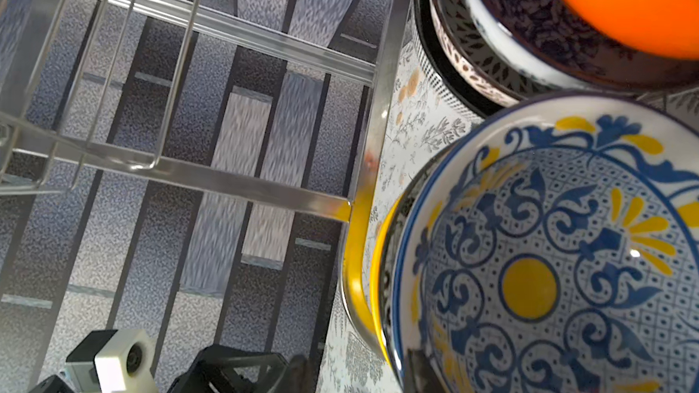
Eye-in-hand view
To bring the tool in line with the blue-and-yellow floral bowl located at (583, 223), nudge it right.
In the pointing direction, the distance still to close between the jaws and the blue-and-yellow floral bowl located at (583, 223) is 69 millimetres.
